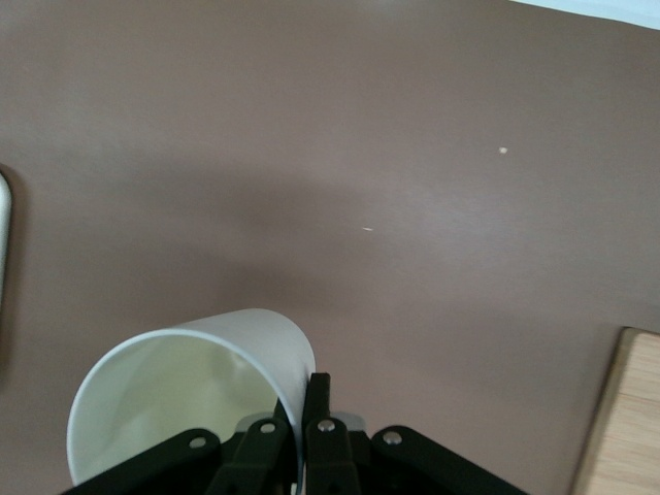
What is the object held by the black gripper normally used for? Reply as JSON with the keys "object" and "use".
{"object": "cup", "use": "holding drinks"}

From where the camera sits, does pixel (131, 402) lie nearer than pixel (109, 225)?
yes

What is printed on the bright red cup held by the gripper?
The cup is white rather than red, and no print can be seen on it.

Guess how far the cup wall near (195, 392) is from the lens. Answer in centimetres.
18.3 centimeters

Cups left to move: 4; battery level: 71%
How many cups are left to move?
There are 4 cups left to move.

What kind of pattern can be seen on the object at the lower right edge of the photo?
It has a light wood-grain pattern.

